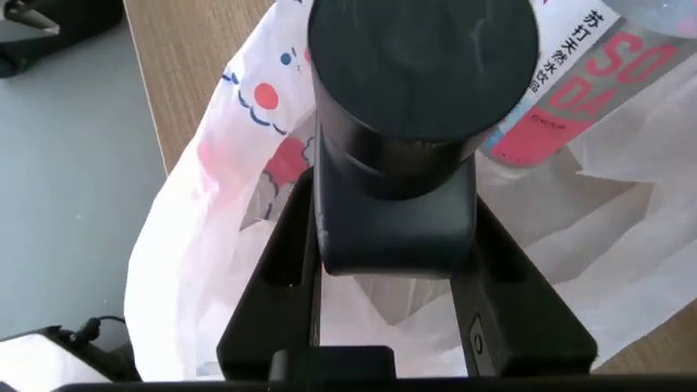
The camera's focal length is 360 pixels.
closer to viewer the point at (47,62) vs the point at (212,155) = point at (212,155)
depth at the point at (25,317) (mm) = 850
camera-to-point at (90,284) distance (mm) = 861
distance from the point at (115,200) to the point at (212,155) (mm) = 943
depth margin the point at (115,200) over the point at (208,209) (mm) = 772
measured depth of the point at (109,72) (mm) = 1008
